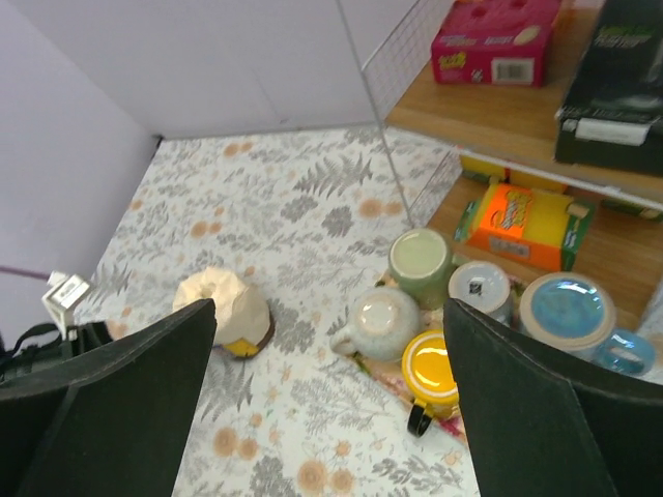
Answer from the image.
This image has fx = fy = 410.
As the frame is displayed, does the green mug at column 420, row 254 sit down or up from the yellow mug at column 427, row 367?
up
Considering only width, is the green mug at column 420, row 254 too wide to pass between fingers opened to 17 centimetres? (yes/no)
No.
